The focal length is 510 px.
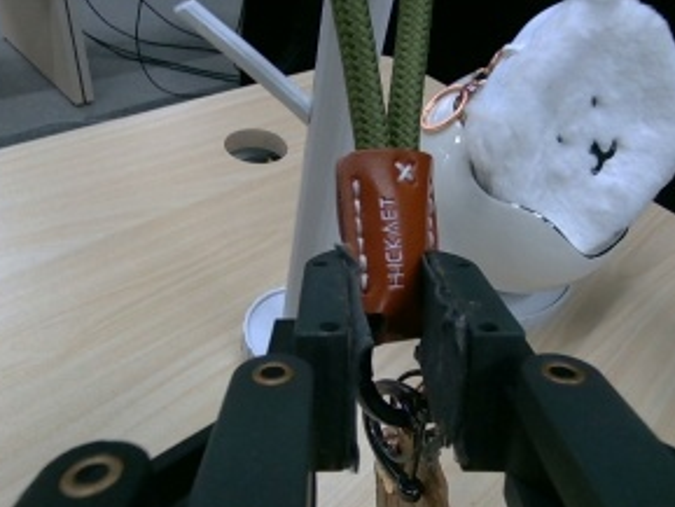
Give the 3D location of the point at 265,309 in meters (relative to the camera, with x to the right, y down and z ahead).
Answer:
(-0.038, 0.030, 0.267)

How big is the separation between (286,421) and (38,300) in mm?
252

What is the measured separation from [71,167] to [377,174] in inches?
12.21

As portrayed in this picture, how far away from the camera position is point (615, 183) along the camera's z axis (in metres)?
0.266

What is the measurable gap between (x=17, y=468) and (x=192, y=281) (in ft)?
0.395

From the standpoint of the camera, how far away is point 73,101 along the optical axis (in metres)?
1.579

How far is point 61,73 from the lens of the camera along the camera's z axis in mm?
1545

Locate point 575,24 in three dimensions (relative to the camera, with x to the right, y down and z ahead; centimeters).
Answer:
(11.2, -10.8, 23.5)

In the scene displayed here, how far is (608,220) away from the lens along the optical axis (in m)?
0.267

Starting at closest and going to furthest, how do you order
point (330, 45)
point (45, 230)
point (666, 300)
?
point (330, 45)
point (45, 230)
point (666, 300)

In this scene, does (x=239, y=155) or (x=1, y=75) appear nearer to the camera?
(x=239, y=155)

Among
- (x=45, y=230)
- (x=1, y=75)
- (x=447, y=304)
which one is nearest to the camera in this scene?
(x=447, y=304)

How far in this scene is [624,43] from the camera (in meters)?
0.246

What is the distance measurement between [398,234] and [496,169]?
0.146m

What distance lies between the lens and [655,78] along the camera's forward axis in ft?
0.843

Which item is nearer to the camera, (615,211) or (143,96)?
(615,211)

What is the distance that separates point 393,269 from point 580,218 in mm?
198

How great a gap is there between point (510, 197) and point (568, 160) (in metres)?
0.048

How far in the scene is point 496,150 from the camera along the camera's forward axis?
0.751ft

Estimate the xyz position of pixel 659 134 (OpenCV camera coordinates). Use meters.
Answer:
(0.173, -0.064, 0.267)

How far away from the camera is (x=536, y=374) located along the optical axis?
0.069 meters

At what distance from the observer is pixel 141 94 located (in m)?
1.661

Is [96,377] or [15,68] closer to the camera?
[96,377]
